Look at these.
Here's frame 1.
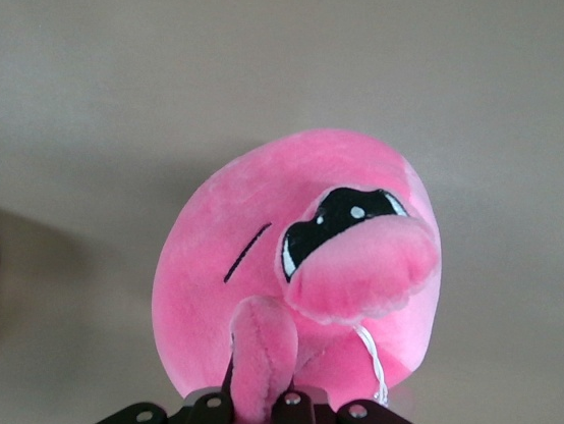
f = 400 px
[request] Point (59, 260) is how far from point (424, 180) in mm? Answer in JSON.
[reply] {"result_mm": 405}
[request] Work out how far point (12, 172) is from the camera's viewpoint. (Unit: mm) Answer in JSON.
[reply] {"result_mm": 431}
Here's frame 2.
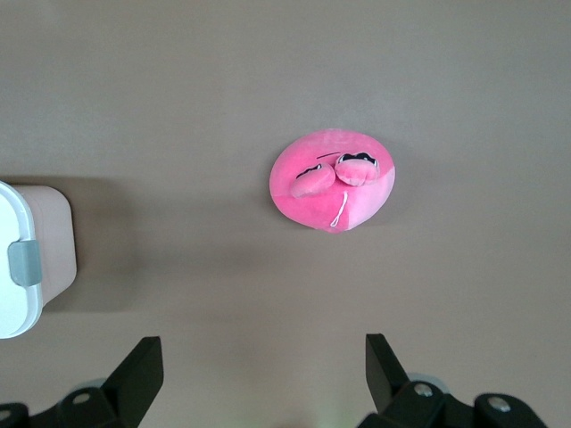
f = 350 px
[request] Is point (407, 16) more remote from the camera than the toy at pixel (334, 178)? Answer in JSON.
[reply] {"result": true}
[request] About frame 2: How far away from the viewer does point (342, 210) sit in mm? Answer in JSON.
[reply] {"result_mm": 476}
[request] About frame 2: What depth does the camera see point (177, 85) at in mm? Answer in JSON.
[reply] {"result_mm": 585}
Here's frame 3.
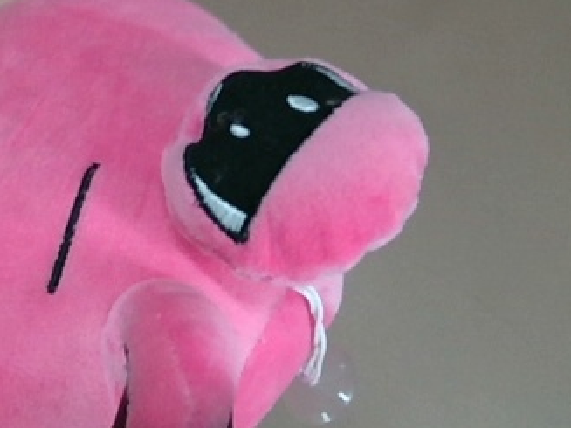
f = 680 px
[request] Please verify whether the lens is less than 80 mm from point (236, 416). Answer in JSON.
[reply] {"result": false}
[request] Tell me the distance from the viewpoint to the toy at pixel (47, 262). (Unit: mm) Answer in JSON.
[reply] {"result_mm": 201}
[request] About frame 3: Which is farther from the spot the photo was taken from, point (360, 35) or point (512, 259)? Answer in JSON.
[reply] {"result": "point (512, 259)"}
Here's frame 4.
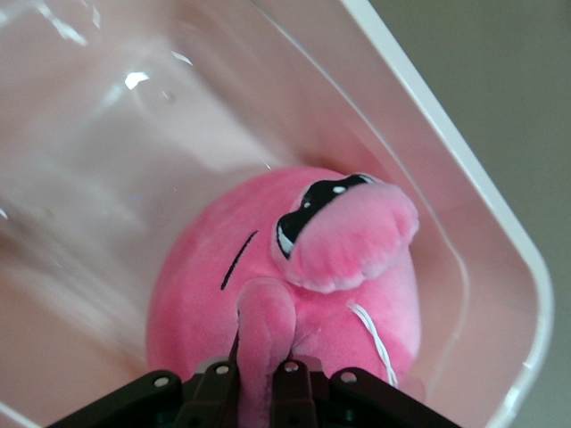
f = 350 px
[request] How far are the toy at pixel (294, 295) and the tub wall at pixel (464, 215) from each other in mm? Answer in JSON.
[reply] {"result_mm": 124}
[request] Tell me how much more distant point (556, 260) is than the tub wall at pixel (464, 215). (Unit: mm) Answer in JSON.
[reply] {"result_mm": 233}
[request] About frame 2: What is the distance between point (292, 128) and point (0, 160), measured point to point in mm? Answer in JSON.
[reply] {"result_mm": 525}
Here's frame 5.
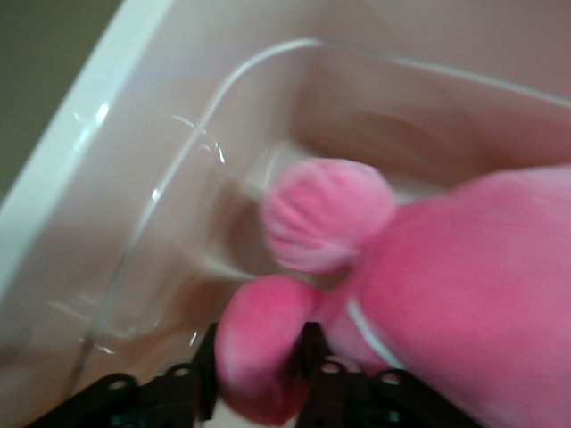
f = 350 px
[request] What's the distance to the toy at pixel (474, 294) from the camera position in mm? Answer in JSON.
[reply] {"result_mm": 113}
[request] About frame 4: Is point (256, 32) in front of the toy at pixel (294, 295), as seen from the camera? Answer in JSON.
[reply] {"result": false}
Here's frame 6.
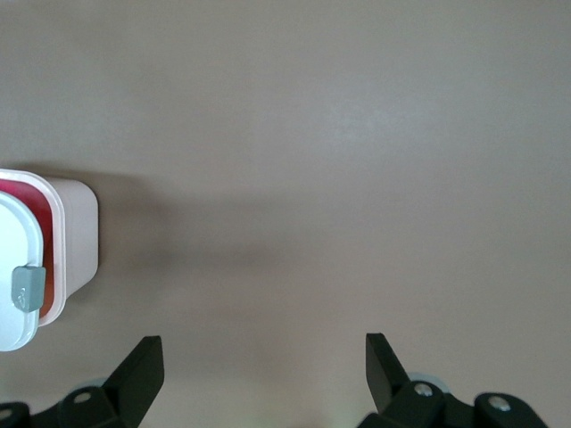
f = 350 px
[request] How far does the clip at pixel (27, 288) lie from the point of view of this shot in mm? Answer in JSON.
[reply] {"result_mm": 459}
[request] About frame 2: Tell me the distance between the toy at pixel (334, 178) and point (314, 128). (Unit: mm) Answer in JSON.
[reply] {"result_mm": 189}
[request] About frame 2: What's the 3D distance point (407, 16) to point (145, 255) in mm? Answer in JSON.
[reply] {"result_mm": 614}
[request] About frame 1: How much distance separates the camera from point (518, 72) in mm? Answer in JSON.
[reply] {"result_mm": 394}
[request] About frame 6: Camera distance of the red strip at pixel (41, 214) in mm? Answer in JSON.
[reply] {"result_mm": 482}
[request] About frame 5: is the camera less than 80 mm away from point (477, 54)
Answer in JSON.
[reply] {"result": false}
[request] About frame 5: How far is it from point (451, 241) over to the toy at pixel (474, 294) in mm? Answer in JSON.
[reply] {"result_mm": 22}
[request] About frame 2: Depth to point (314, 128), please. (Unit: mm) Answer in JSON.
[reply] {"result_mm": 594}
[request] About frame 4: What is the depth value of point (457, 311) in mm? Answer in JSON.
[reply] {"result_mm": 255}
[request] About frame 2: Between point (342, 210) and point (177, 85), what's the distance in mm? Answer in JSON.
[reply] {"result_mm": 358}
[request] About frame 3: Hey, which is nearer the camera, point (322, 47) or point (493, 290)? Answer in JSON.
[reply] {"result": "point (322, 47)"}
